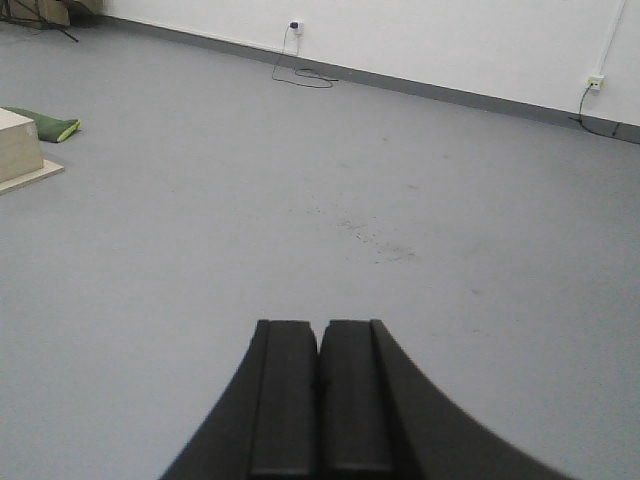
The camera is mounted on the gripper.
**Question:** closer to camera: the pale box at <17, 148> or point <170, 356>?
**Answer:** point <170, 356>

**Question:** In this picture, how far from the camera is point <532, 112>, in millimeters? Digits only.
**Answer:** 3303

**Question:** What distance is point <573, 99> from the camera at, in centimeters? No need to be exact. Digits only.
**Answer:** 316

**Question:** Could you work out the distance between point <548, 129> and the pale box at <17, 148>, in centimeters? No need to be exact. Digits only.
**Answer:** 291

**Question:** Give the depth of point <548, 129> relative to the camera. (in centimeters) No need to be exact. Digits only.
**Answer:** 314

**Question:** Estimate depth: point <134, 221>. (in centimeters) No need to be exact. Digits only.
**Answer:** 183

